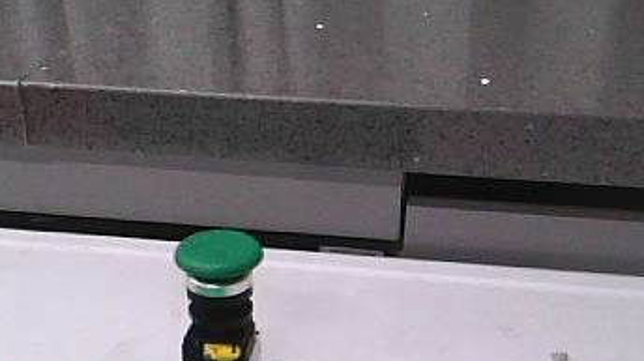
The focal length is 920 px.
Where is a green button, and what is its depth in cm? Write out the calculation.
Position in the image: (216, 257)
Edge pixels: (175, 256), (261, 256)
Span in pixels = 261 - 175 = 86 px
Physical span: about 3.7 cm
Distance = focal length * physical span / span in pixels = 920 * 3.7 / 86 = 39.6 cm
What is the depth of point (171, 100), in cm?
52.3
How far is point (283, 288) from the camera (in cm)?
52.1
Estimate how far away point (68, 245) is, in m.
0.57
